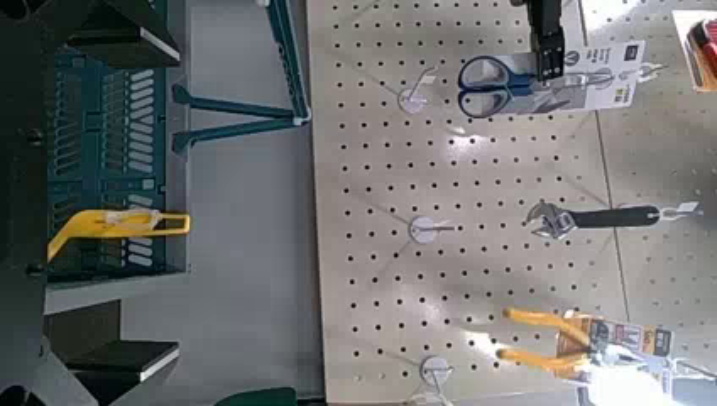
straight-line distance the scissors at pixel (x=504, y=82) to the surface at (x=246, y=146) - 34.0 centimeters
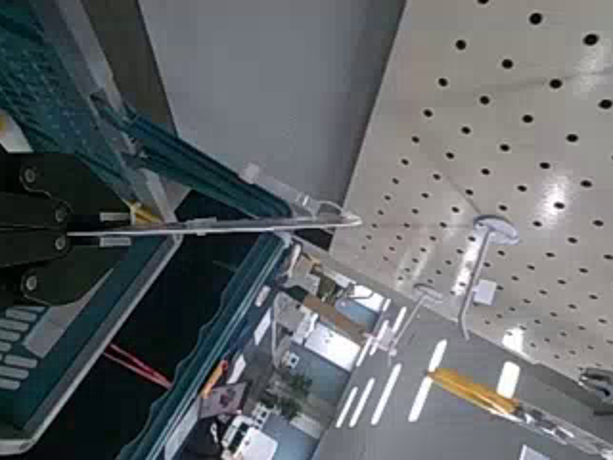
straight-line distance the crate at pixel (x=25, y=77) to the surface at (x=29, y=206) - 19.2 centimeters
